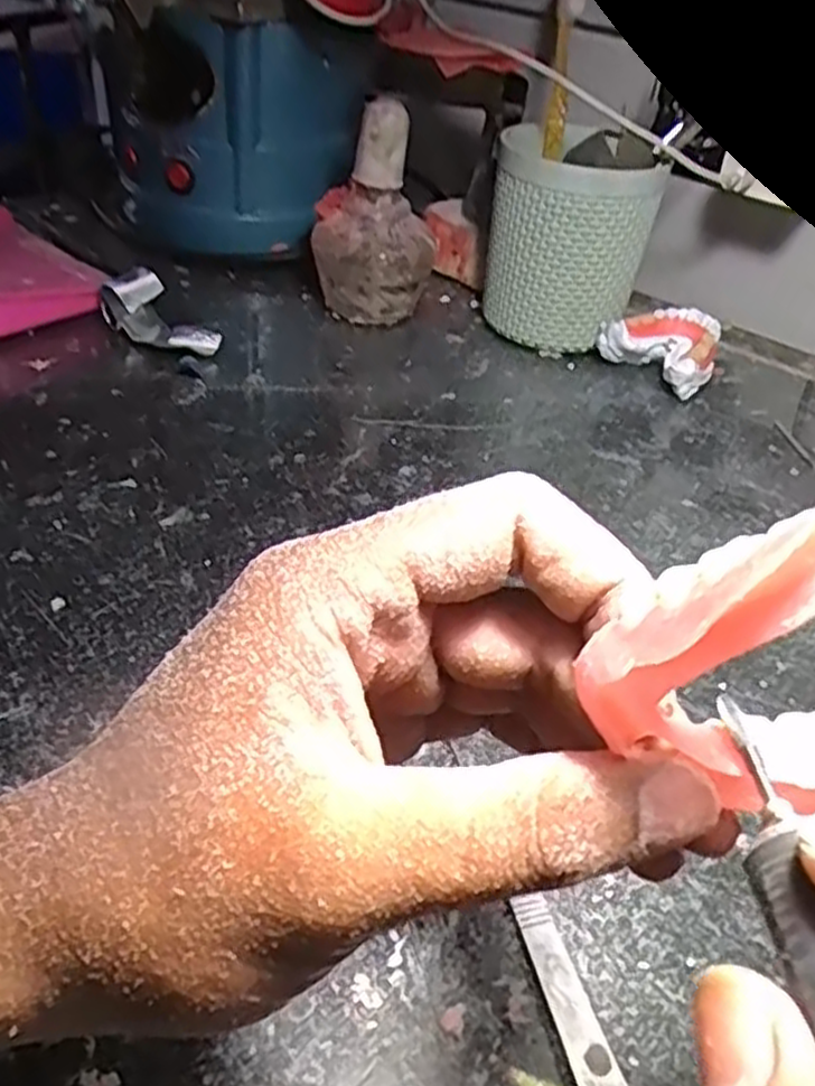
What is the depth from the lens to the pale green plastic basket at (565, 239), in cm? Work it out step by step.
Edge pixels: (581, 165), (525, 347)
True span parallel to the image plane ≈ 11.1 cm
Span in pixels = √((581 - 525)² + (347 - 165)²) = 190 px
Focal length ≈ 850 px
Depth = focal length × true span / span in pixels = 850 × 11.1 / 190 = 49.7 cm
